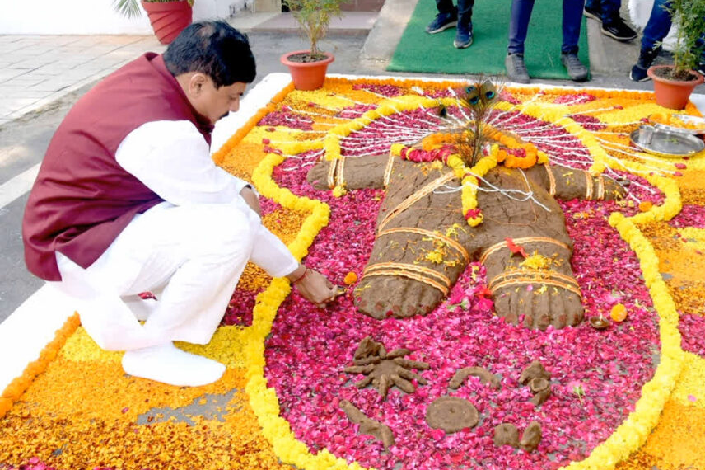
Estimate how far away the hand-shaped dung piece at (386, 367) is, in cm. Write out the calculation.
Edge pixels: (355, 351), (425, 383)
Physical size ~ 29.4 cm
Size in the image = sqrt((425 - 355)**2 + (383 - 351)**2) = 77 px
Focal length ~ 640 px
Distance from the camera = focal length * physical size / size in the image = 640 * 29.4 / 77 = 244.4 cm
